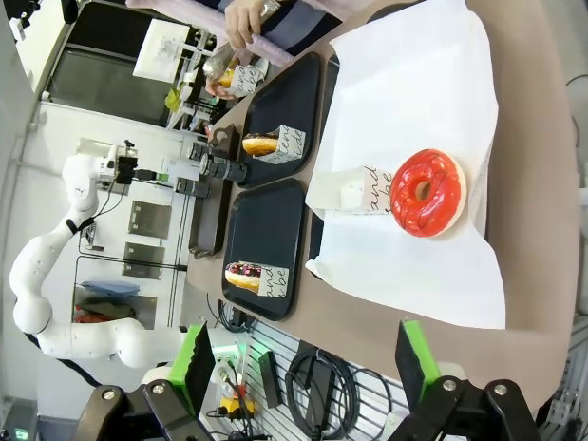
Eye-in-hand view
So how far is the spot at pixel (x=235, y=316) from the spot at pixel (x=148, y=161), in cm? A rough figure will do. approximately 334 cm
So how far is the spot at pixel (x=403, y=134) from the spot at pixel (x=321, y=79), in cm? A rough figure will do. approximately 28 cm
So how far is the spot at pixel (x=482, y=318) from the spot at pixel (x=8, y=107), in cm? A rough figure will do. approximately 362 cm
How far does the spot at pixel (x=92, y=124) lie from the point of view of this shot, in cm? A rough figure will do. approximately 349 cm
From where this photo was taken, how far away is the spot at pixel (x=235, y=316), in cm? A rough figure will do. approximately 107 cm
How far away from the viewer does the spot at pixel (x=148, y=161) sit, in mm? approximately 3848 mm
